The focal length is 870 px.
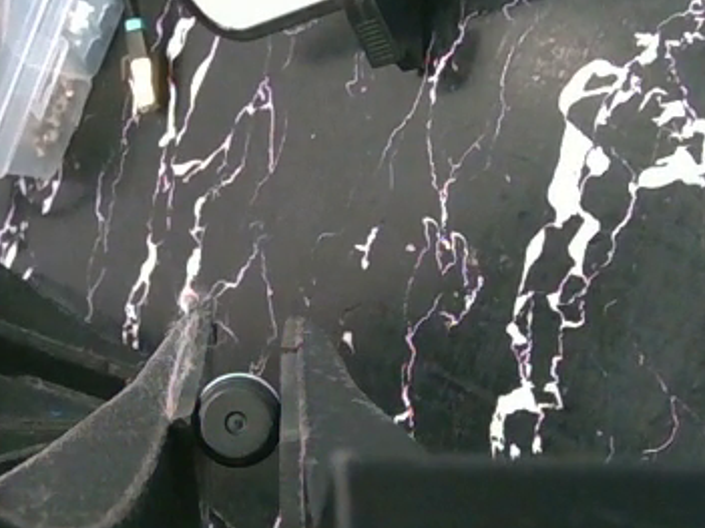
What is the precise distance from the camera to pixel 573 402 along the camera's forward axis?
10.48 inches

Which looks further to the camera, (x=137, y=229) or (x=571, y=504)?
(x=137, y=229)

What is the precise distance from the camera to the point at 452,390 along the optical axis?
0.295 meters

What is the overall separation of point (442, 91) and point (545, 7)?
4.5 cm

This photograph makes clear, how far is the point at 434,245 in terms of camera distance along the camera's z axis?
304mm

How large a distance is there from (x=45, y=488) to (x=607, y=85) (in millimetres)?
230

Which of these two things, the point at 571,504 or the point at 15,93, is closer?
the point at 571,504

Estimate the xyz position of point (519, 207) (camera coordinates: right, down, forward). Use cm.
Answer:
(5.3, -1.8, 28.3)

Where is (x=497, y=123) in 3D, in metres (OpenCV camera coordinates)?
(0.047, -0.047, 0.290)

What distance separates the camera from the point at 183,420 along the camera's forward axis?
95 mm

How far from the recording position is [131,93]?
0.430 metres

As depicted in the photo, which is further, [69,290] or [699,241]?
[69,290]

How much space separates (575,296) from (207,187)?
0.598 ft

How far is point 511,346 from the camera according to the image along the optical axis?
11.08 inches

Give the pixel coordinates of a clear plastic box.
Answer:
(17, 3)

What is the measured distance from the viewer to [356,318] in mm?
324

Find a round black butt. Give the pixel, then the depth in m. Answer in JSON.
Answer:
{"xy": [236, 420], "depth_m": 0.102}

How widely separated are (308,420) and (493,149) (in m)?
0.211

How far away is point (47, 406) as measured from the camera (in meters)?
0.227
